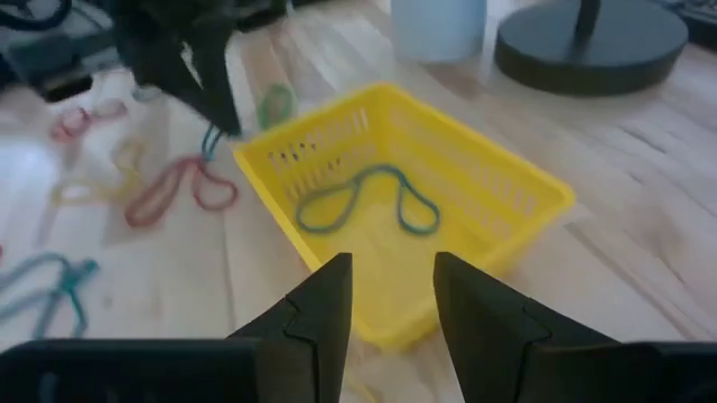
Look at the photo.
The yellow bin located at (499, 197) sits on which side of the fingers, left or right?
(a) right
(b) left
a
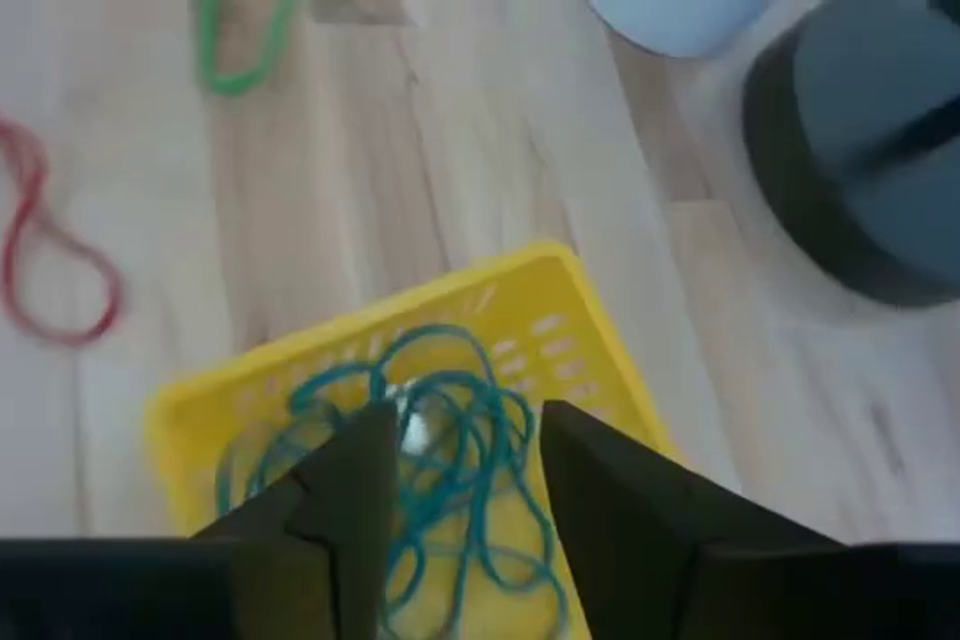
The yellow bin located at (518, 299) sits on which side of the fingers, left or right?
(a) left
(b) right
b
